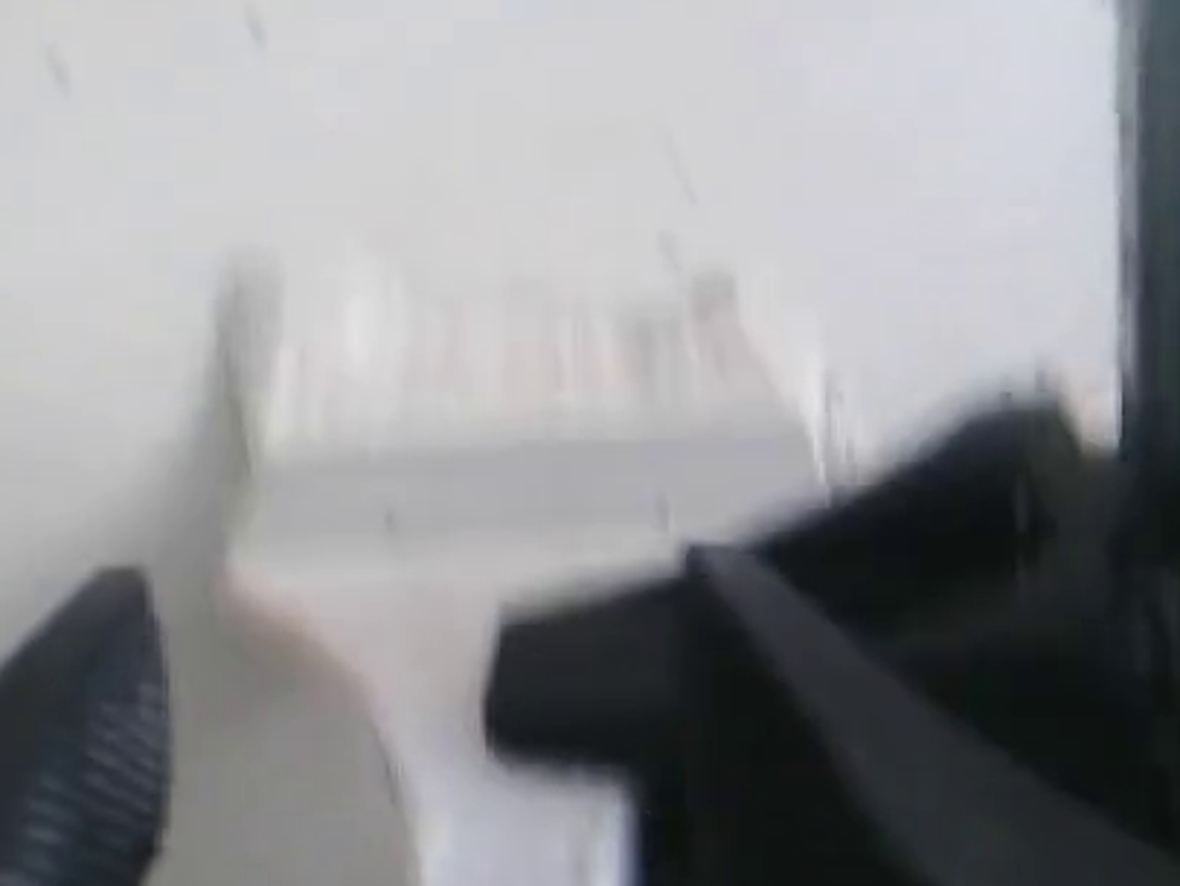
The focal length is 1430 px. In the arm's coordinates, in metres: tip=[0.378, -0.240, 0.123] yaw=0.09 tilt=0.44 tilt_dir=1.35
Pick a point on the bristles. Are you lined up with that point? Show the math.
Bristles: at (495, 364)
Going straight down, the gripper lands at: (297, 502)
Gap right in the image: about 0.037 m
Gap up in the image: about 0.025 m
Image right, in the arm's axes = (cos(yaw), sin(yaw)) = (cos(0.09), sin(0.09)) = (0.996, 0.090)
Image up, in the arm's axes = (-sin(yaw), cos(yaw)) = (-0.090, 0.996)
Move = gap right * image right + gap up * image up = 0.037 * (0.996, 0.090) + 0.025 * (-0.090, 0.996) = (0.035, 0.028) m
New position = tip + move = (0.378, -0.240) + (0.035, 0.028) = (0.413, -0.212) m
Length of the move = sqrt(0.035^2 + 0.028^2) = 0.045 m
Lined up (within 0.02 m)? 0.045 >= 0.02, so no
